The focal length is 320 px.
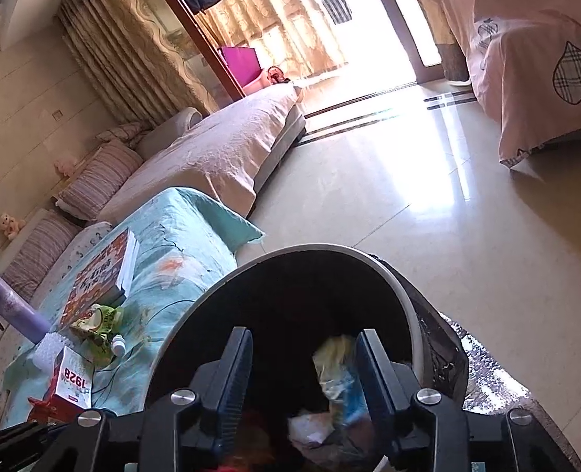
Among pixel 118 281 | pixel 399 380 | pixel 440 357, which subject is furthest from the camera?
pixel 118 281

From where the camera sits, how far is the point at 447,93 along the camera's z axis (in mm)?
1514

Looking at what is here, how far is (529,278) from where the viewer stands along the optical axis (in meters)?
0.582

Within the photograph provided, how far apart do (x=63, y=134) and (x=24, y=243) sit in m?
1.078

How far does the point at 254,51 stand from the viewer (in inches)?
124.94

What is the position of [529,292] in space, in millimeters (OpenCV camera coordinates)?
(525, 117, 559)

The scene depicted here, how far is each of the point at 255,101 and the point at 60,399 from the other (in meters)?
1.727

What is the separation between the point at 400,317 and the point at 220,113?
203.6 centimetres

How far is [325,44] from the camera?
2.914 metres

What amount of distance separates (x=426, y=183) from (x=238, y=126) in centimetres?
92.5

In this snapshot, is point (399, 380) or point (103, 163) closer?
point (399, 380)

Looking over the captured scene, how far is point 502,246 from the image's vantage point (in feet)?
2.270

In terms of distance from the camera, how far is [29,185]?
195.6cm

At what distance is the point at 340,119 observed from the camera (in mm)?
1937

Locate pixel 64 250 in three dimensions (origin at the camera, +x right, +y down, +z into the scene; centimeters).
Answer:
(-155.4, 7.5, 182.2)

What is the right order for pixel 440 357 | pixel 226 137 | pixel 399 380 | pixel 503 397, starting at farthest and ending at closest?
1. pixel 226 137
2. pixel 503 397
3. pixel 440 357
4. pixel 399 380

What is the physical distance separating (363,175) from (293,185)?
0.379 metres

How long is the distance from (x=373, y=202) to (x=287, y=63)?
108.64 inches

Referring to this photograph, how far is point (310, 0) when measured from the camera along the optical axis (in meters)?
2.629

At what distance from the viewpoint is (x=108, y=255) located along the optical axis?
0.498 m

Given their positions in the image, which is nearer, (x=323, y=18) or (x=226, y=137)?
(x=226, y=137)

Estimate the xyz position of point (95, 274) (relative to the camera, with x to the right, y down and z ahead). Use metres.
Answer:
(-0.330, 0.061, 0.473)

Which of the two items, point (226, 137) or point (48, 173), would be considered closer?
point (226, 137)
